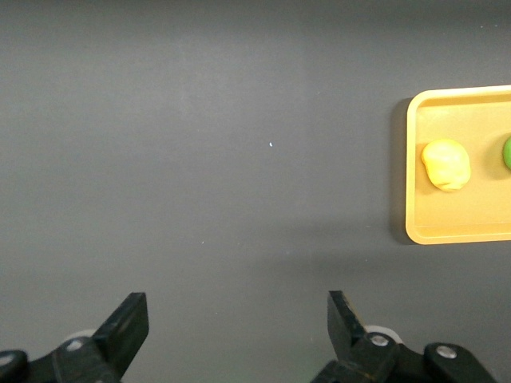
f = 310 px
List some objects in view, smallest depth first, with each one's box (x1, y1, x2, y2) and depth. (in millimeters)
1. yellow lemon: [422, 139, 471, 192], 505 mm
2. yellow tray: [406, 85, 511, 244], 534 mm

